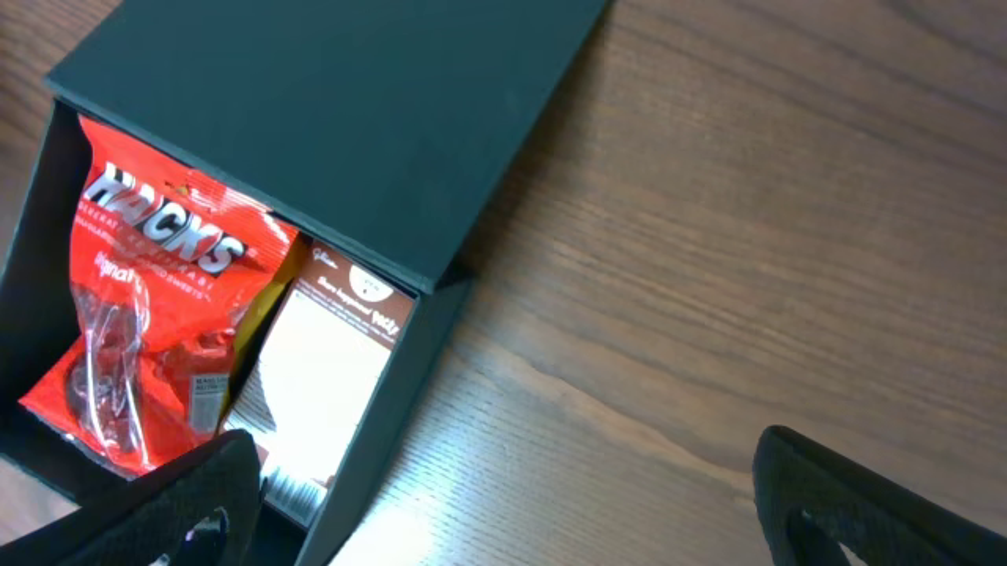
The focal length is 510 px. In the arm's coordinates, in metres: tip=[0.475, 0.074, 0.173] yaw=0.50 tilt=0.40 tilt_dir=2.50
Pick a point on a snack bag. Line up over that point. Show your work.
Snack bag: at (180, 246)
Where the gripper would land: (558, 323)
Error right in the image: about -0.166 m
Error up in the image: about 0.040 m
Image right, in the arm's axes = (cos(yaw), sin(yaw)) = (cos(0.50), sin(0.50)) = (0.878, 0.479)
Image up, in the arm's axes = (-sin(yaw), cos(yaw)) = (-0.479, 0.878)
Move = error right * image right + error up * image up = -0.166 * (0.878, 0.479) + 0.040 * (-0.479, 0.878) = (-0.165, -0.044) m
New position = tip + move = (0.475, 0.074) + (-0.165, -0.044) = (0.310, 0.030) m
Distance to move = sqrt((-0.165)^2 + (-0.044)^2) = 0.171 m
Already lined up (within 0.02 m)? 0.171 >= 0.02, so no
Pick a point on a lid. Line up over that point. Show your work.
Lid: at (354, 107)
Where the gripper would land: (558, 323)
Error right in the image: about -0.085 m
Error up in the image: about 0.101 m
Image right, in the arm's axes = (cos(yaw), sin(yaw)) = (cos(0.50), sin(0.50)) = (0.878, 0.479)
Image up, in the arm's axes = (-sin(yaw), cos(yaw)) = (-0.479, 0.878)
Move = error right * image right + error up * image up = -0.085 * (0.878, 0.479) + 0.101 * (-0.479, 0.878) = (-0.123, 0.048) m
New position = tip + move = (0.475, 0.074) + (-0.123, 0.048) = (0.352, 0.122) m
Distance to move = sqrt((-0.123)^2 + 0.048^2) = 0.132 m
Already lined up (within 0.02 m)? 0.132 >= 0.02, so no
